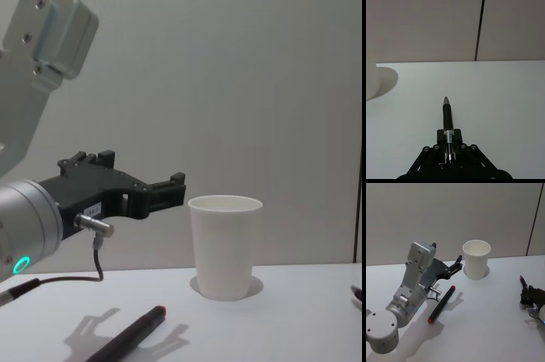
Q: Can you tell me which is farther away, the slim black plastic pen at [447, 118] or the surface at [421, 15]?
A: the surface at [421, 15]
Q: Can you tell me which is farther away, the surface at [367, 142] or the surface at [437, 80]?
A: the surface at [437, 80]
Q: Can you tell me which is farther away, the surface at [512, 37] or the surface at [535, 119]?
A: the surface at [512, 37]
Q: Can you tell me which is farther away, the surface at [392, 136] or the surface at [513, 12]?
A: the surface at [513, 12]
